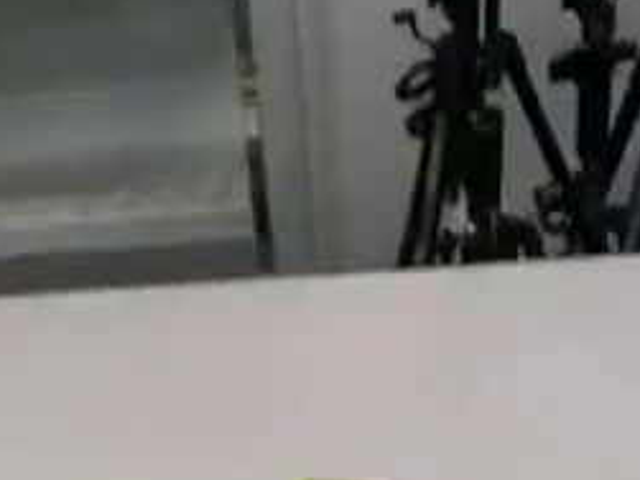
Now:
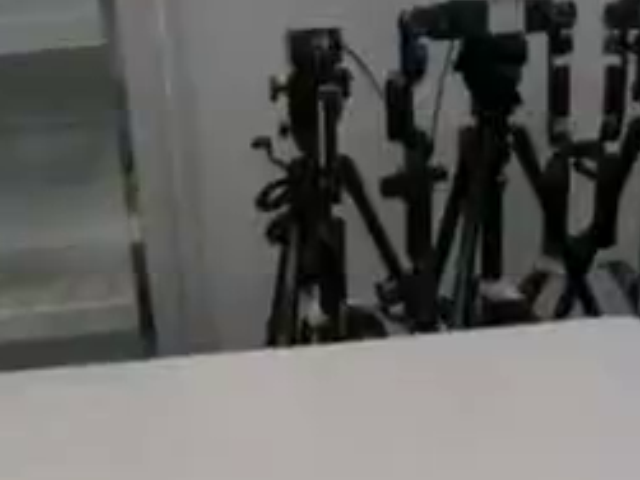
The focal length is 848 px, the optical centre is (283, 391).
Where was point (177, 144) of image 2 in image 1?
[307, 23]
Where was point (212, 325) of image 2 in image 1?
[338, 235]
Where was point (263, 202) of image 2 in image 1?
[404, 89]
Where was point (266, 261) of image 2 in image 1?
[404, 160]
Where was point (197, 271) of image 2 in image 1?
[326, 171]
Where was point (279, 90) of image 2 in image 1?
out of view
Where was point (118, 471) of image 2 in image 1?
[199, 445]
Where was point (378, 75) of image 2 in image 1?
out of view
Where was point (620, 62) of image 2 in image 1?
out of view
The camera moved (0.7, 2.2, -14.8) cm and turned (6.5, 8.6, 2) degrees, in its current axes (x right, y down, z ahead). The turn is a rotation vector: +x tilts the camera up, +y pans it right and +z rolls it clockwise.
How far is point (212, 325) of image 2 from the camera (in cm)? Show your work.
In image 1: (338, 235)
Lens distortion: small
With the camera's turn undone = (338, 235) rotated by (-6.5, -8.6, -2) degrees = (207, 333)
Shift in y = 333 - 325 = 8 px, too small to triangulate
Estimated depth ~ 166.7 cm
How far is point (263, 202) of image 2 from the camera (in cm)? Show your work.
In image 1: (404, 89)
Lens distortion: small
With the camera's turn undone = (404, 89) rotated by (-6.5, -8.6, -2) degrees = (265, 194)
Shift in y = 194 - 202 = -8 px, too small to triangulate
Estimated depth ~ 139.4 cm
